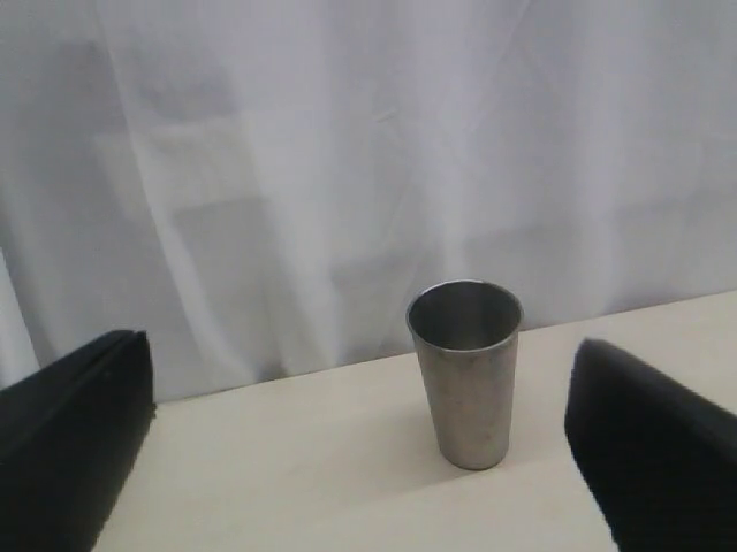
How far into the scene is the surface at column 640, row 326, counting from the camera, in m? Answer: Approximately 0.618 meters.
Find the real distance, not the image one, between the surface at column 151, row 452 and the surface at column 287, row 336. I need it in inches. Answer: Just about 6.7 inches.
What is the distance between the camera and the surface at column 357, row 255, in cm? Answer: 56.2 centimeters from the camera.
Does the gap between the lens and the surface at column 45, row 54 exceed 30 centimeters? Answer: Yes.
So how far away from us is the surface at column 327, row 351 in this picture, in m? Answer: Its depth is about 0.616 meters.
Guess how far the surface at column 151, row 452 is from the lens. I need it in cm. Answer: 55.6 centimeters or so.
